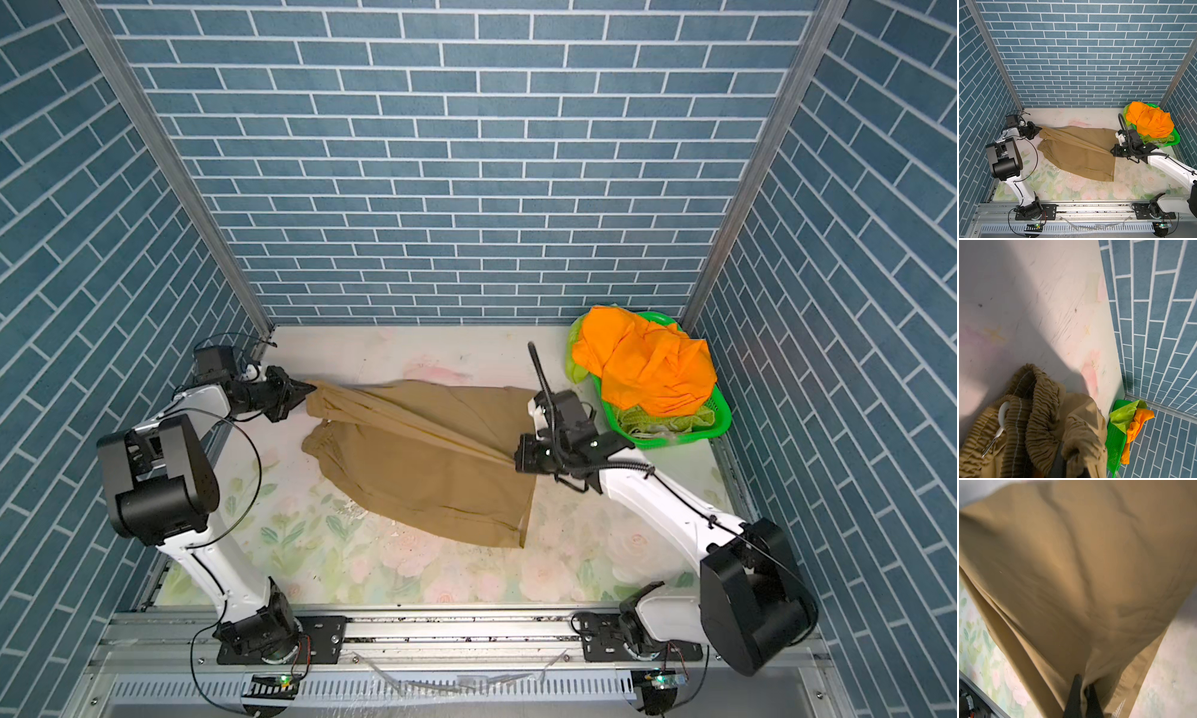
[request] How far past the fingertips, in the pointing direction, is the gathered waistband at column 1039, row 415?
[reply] 4.0 cm.
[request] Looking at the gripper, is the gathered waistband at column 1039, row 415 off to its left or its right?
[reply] Left.
